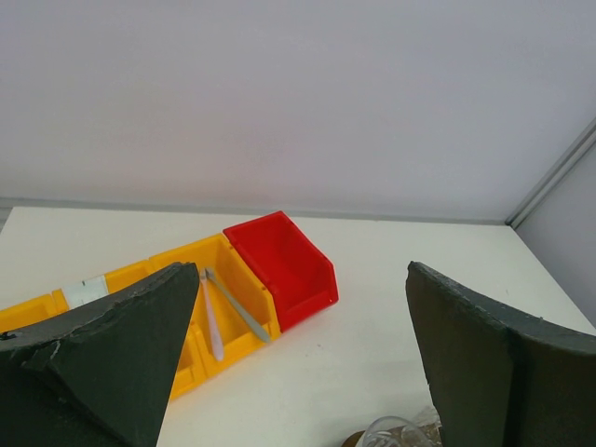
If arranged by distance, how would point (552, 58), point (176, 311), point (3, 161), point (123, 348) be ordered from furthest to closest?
point (552, 58) → point (3, 161) → point (176, 311) → point (123, 348)

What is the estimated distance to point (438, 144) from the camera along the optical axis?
0.752 metres

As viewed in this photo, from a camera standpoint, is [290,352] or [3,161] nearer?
[290,352]

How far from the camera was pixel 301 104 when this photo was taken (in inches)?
24.68

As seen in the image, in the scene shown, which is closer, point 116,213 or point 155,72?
point 155,72

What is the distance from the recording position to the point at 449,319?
0.104 metres

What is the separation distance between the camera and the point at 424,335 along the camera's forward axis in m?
0.126

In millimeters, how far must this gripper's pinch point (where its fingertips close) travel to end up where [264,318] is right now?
405

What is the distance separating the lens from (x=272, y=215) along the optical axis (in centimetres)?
62.9

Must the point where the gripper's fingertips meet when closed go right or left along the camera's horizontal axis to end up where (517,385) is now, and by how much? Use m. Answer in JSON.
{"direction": "right", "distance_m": 0.043}

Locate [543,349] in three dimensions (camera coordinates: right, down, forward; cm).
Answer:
(4.3, 2.2, 6.4)

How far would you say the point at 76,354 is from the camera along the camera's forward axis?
7.3 cm

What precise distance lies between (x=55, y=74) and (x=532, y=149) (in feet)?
3.038

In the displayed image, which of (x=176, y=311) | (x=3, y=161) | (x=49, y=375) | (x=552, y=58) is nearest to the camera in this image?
(x=49, y=375)

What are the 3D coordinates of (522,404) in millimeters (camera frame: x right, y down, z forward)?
(43, 34, 69)

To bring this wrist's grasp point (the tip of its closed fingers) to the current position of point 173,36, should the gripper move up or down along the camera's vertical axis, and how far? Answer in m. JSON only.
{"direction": "up", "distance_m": 0.287}

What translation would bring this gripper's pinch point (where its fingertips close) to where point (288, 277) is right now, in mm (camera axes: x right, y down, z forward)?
(-18, 71, 490)

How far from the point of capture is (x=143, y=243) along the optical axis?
629 mm

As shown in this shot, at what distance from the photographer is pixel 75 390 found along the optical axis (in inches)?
2.87

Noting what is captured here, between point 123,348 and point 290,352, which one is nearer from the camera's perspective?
point 123,348

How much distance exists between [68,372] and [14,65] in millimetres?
604

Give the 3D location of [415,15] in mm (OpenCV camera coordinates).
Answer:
(182, -328, 559)

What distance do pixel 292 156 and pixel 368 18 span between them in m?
0.264

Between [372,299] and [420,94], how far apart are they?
38.2 cm

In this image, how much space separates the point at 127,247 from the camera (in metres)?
0.616

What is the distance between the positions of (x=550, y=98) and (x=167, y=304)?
2.831ft

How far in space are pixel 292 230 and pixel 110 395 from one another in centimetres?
54.6
